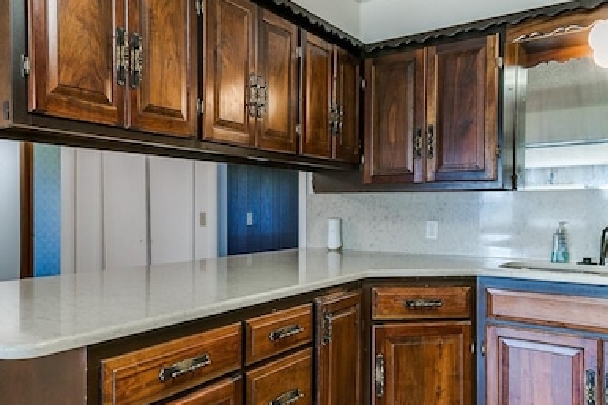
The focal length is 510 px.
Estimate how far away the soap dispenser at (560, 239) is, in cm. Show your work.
Edge pixels: (560, 221), (560, 263)
Actual size ≈ 21.1 cm
Size in pixels = 263 - 221 = 42 px
Distance = focal length * actual size / size in pixels = 510 * 21.1 / 42 = 256.2 cm
